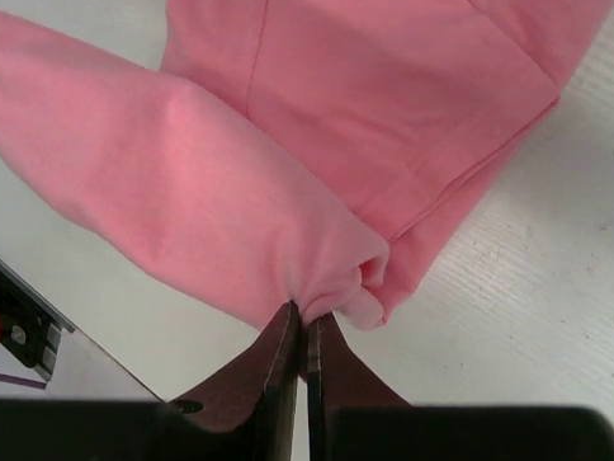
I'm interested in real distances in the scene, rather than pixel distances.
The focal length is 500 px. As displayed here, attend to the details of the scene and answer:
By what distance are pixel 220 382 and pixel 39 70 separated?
141 millimetres

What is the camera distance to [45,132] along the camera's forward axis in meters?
0.176

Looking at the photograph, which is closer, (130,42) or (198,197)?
(198,197)

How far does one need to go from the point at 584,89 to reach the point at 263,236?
0.580 ft

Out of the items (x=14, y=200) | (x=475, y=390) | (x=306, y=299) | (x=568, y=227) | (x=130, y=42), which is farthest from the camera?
(x=14, y=200)

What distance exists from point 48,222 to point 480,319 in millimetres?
365

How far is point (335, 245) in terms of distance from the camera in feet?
0.450

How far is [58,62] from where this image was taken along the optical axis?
0.571 feet

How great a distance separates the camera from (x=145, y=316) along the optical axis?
15.94 inches

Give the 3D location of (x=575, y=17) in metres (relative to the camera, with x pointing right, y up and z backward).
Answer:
(0.120, 0.095, -0.220)

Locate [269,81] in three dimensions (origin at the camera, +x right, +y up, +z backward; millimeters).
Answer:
(-21, 84, -290)

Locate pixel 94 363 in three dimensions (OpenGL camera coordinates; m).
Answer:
(-0.191, -0.120, -0.448)

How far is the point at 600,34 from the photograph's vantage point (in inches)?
8.68

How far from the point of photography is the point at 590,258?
0.786 ft

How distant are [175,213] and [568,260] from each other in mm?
195

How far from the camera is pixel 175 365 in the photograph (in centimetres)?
40.0

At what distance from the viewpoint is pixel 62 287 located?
17.63 inches

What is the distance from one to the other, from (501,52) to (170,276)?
0.182m

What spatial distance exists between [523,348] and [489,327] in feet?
0.070

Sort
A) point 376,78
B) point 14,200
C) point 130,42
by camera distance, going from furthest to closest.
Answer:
point 14,200, point 130,42, point 376,78

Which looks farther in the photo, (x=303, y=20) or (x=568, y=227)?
(x=303, y=20)

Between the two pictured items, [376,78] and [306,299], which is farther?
[376,78]

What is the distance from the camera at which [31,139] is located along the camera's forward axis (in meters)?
0.179
